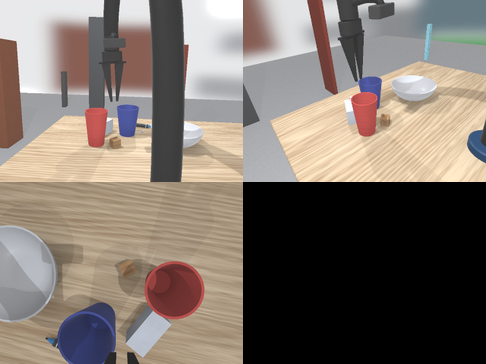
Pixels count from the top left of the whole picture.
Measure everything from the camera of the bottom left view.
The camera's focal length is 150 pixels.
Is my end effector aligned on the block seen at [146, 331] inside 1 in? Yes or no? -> No.
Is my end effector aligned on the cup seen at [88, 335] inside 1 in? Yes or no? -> No.
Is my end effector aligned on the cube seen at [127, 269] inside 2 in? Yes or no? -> No.
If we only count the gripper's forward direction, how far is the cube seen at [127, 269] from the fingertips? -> 3.4 in.
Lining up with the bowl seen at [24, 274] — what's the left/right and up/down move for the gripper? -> Left 7.1 in, up 3.2 in.
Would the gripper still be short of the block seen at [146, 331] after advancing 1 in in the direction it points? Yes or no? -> Yes.
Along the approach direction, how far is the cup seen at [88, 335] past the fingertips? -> 3.3 in.
